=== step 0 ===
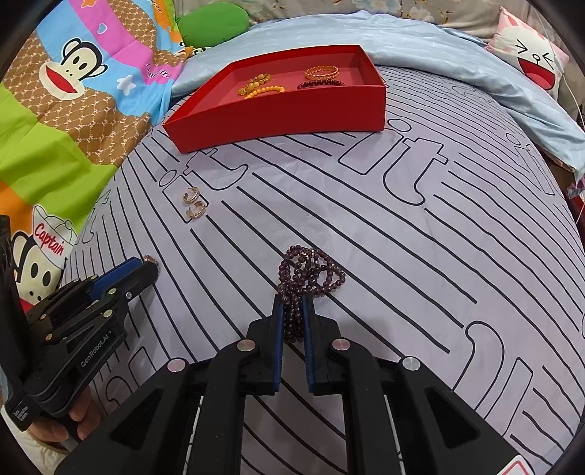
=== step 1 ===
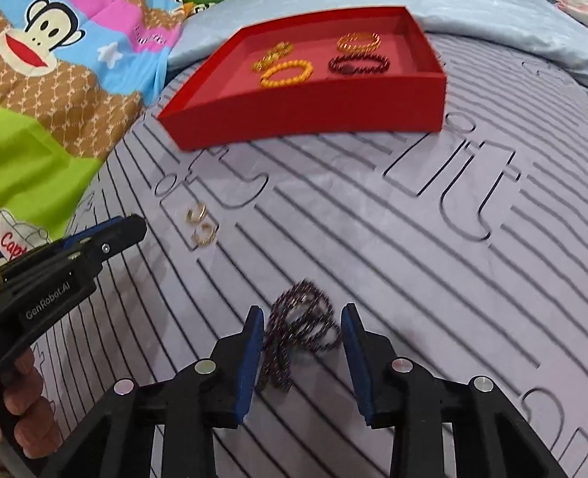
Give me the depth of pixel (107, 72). Approx. 36.4 centimetres
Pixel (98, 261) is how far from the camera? Approx. 12.6 centimetres
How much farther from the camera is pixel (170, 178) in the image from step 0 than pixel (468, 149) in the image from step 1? 6.0 centimetres
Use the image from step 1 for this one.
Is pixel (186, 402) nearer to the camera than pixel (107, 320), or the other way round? Pixel (186, 402)
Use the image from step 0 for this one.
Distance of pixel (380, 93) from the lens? Approx. 15.5 centimetres
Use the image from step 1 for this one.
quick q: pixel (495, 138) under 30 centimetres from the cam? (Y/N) Y
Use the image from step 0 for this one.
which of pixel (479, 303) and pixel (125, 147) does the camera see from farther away Pixel (125, 147)
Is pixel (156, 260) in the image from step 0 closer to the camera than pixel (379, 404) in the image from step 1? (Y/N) N
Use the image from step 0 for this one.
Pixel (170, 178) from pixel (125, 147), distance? Approx. 23.4 centimetres
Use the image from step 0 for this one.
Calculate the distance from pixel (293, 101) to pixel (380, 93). Approx. 8.0 centimetres
